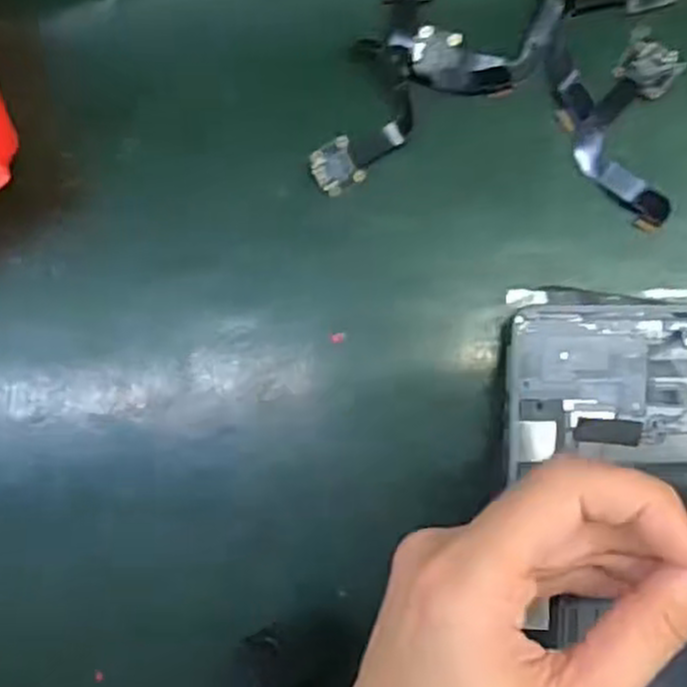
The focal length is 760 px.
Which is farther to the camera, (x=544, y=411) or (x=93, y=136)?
(x=93, y=136)

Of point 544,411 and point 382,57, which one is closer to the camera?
point 544,411

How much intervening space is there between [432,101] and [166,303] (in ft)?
0.483

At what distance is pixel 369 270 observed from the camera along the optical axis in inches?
13.75

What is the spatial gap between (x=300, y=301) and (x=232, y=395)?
0.172ft

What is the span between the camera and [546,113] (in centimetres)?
33.9

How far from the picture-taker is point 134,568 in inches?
13.66

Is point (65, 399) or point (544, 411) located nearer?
point (544, 411)

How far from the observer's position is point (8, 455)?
35.5cm

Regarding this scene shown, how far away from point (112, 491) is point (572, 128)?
25.9 centimetres

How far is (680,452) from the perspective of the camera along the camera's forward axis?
302 millimetres

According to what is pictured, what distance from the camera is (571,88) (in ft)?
1.099

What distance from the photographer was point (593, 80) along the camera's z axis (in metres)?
0.336

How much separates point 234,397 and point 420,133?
141mm

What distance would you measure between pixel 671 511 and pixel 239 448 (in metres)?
0.191

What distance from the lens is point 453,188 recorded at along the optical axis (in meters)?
0.347

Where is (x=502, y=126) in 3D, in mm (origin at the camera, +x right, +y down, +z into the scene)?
(65, -90, 342)

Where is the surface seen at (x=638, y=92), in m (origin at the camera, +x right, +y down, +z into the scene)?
(0.119, -0.100, 0.336)

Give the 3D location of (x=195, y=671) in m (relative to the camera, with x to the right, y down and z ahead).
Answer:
(-0.071, 0.156, 0.340)

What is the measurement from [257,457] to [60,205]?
0.154m

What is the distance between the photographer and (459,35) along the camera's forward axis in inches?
13.45
